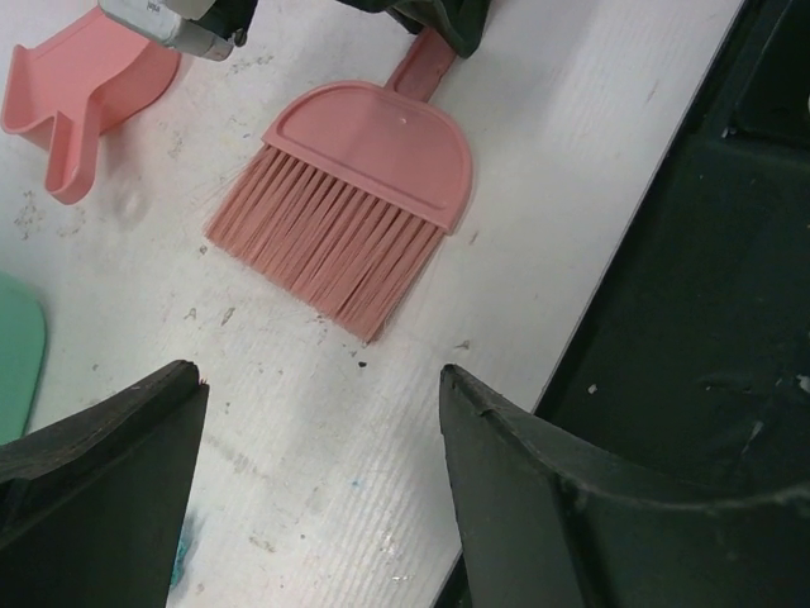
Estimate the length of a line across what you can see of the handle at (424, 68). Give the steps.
Physical size: about 2.1 cm
Opposite edges: (405, 56), (440, 79)
Apparent size = sqrt((440 - 405)^2 + (79 - 56)^2) = 42 px
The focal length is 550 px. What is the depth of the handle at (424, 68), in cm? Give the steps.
Distance = focal length * physical size / apparent size = 550 * 2.1 / 42 = 27.5 cm
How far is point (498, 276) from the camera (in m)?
0.24
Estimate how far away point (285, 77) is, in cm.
31.8
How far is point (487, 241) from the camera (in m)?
0.25
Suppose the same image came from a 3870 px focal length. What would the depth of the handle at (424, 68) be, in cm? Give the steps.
Distance = focal length * physical size / apparent size = 3870 * 2.1 / 42 = 193.5 cm
